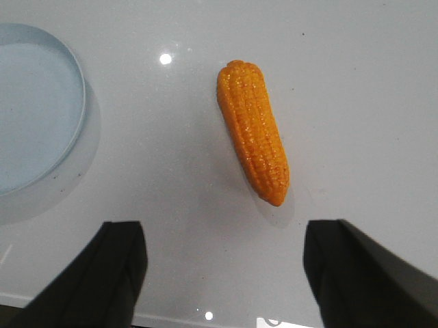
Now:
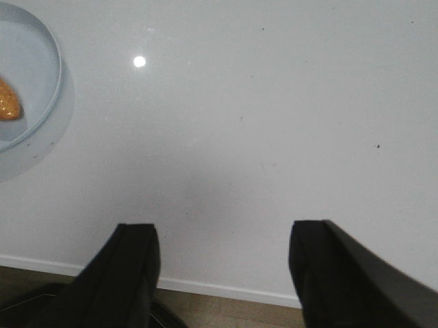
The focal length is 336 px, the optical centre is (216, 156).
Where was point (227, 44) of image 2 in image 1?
[262, 52]
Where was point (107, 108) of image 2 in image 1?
[135, 133]
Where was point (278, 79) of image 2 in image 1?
[323, 90]
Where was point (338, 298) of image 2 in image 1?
on the gripper
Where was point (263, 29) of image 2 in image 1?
[302, 32]
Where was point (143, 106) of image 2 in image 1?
[173, 129]
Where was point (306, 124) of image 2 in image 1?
[358, 141]
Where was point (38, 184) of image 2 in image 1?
[67, 220]
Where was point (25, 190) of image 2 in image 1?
[54, 227]
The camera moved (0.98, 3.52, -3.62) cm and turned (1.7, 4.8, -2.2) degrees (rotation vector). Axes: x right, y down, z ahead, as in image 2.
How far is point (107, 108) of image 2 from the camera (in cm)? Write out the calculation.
Match in image 1: (135, 133)
Lens distortion: small
Without the rotation = (135, 133) rotated by (-1.7, -4.8, 2.2) degrees = (105, 139)
Parallax in y = 139 - 108 = 31 px
Pixels from centre = 139 - 156 = -17 px
Depth = (focal length * move down - pixels from centre * move ahead) / parallax = (336 * 3.52 - (-17) * (-3.62)) / 31 = (1182.72 - 61.54) / 31 = 1121.18 / 31 = 36.2 cm
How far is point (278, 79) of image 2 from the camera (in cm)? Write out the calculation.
Match in image 1: (323, 90)
Lens distortion: small
Without the rotation = (323, 90) rotated by (-1.7, -4.8, 2.2) degrees = (294, 105)
Parallax in y = 105 - 79 = 26 px
Pixels from centre = 105 - 156 = -51 px
Depth = (focal length * move down - pixels from centre * move ahead) / parallax = (336 * 3.52 - (-51) * (-3.62)) / 26 = (1182.72 - 184.62) / 26 = 998.1 / 26 = 38.4 cm
